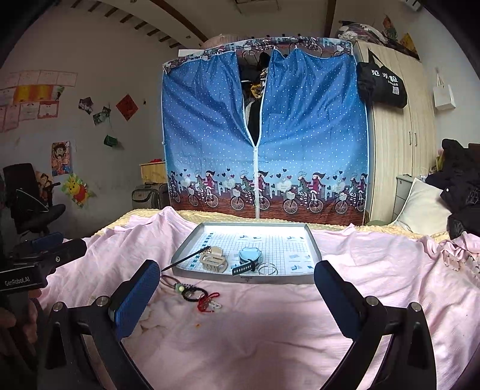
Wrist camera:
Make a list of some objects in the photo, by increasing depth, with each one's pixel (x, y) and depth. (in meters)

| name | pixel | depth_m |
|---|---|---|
| red cord bracelet | [203, 304] | 0.293 |
| light blue watch | [250, 257] | 0.416 |
| blue fabric wardrobe | [308, 162] | 1.041 |
| gray suitcase | [148, 195] | 1.430 |

